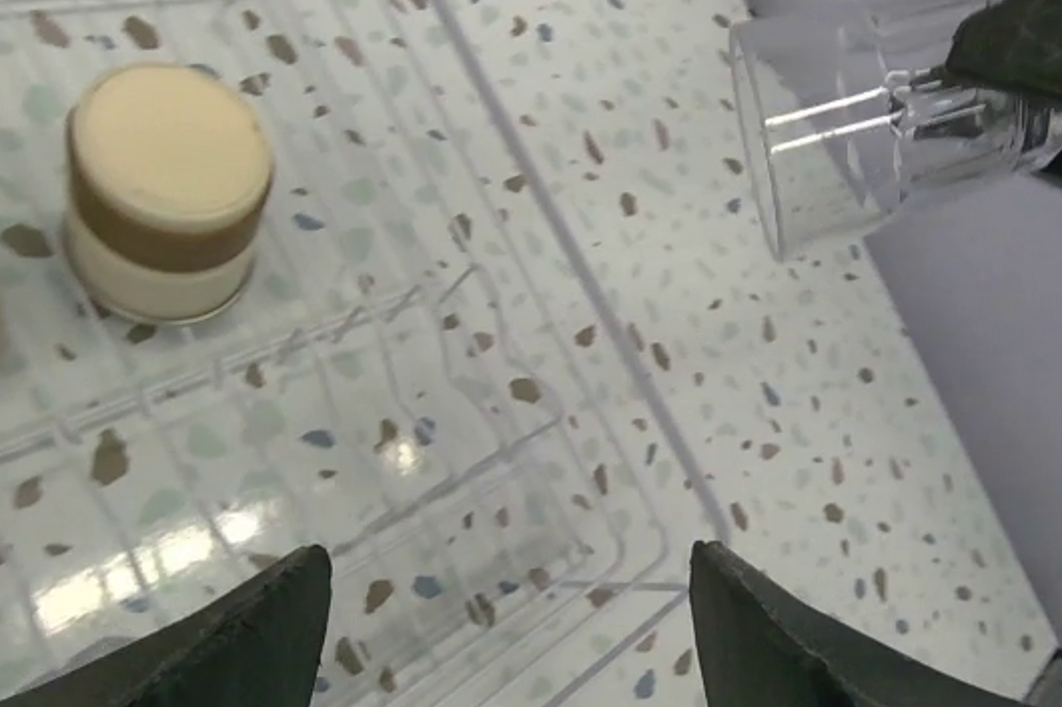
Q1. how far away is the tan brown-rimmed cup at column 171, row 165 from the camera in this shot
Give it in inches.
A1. 10.6 in.

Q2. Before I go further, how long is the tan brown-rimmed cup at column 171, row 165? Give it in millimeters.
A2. 104 mm.

